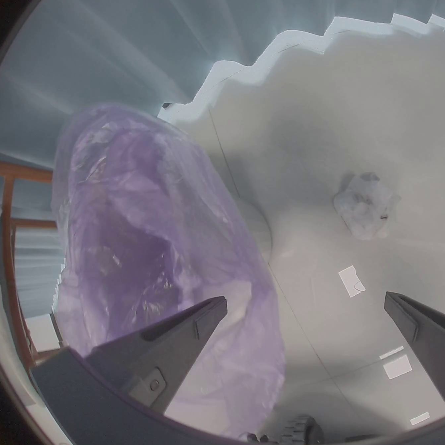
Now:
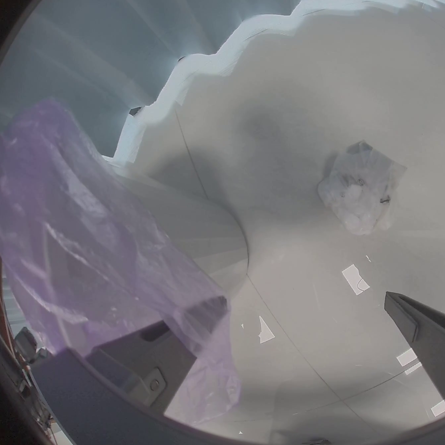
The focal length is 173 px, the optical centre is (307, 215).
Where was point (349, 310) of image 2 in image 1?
[347, 299]
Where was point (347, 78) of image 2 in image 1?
[367, 105]
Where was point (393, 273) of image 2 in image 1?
[386, 273]
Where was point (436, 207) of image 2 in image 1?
[427, 224]
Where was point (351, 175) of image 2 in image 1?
[361, 195]
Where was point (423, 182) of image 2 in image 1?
[419, 203]
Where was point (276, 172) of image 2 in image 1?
[300, 182]
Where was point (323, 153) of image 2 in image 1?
[340, 171]
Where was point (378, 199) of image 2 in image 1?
[379, 216]
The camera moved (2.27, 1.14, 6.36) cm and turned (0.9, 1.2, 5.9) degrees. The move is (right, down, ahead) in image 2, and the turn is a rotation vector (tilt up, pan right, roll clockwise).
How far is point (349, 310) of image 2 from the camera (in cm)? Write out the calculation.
In image 1: (347, 299)
Lens distortion: too large to triangulate
Depth ≈ 23.8 cm
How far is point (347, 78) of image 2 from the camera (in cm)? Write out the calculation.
In image 1: (367, 105)
Lens distortion: too large to triangulate
Depth ≈ 27.4 cm
